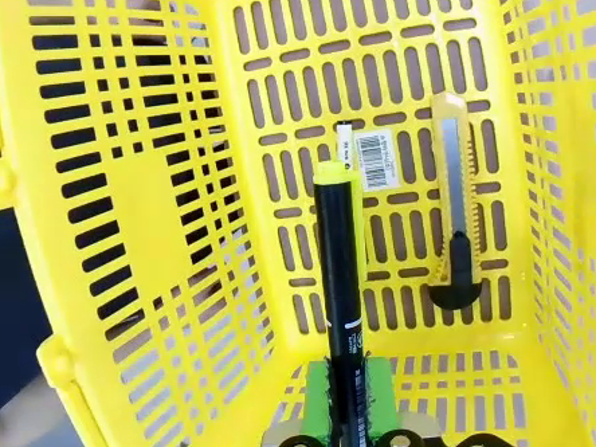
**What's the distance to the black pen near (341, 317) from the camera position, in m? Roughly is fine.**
0.13 metres

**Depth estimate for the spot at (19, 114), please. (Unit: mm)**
191 millimetres

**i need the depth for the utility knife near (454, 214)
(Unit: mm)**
308 millimetres

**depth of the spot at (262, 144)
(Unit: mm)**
356 millimetres

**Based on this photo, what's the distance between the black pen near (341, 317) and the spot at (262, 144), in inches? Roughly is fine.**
10 inches

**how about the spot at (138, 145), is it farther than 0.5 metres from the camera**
no

